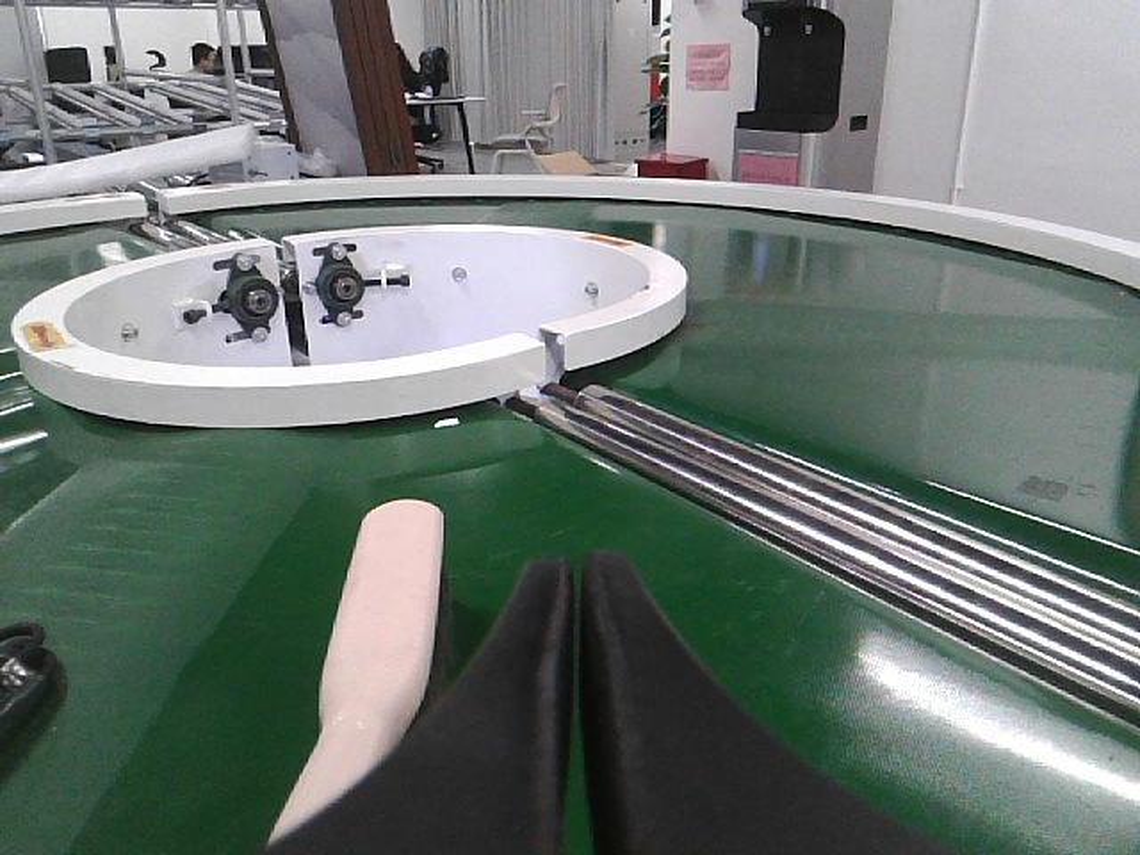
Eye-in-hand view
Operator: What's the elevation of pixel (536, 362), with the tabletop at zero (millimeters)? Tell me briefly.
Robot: Its height is 26 millimetres.
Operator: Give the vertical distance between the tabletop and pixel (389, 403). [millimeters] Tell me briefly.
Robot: Its height is 18 millimetres.
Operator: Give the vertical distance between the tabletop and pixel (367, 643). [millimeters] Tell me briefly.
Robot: It's 59 millimetres up.
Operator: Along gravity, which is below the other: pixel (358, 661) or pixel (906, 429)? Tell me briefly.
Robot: Pixel (906, 429) is lower.
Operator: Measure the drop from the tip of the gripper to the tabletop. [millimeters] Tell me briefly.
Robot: The drop is 179 millimetres.
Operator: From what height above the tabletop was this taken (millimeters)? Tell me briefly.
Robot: It's 250 millimetres up.
